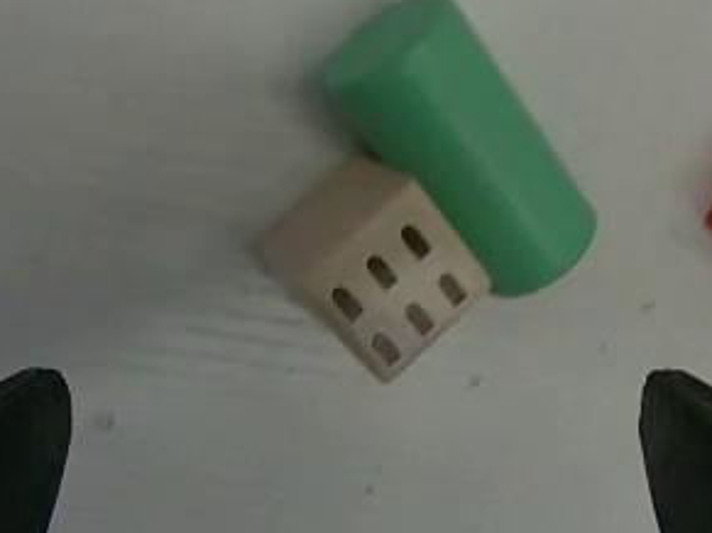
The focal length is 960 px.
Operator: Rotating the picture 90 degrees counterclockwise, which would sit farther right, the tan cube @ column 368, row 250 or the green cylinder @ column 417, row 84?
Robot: The tan cube.
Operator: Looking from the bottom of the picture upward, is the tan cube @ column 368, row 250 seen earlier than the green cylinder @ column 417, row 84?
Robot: Yes.
